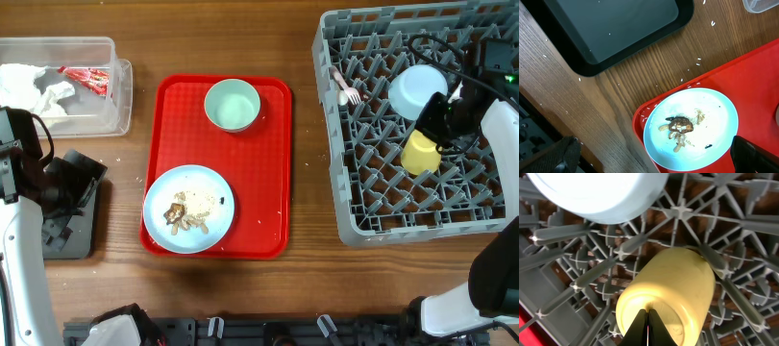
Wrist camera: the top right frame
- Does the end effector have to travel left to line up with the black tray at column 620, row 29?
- yes
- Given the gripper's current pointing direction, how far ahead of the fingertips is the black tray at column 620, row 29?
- The black tray at column 620, row 29: 7.4 inches.
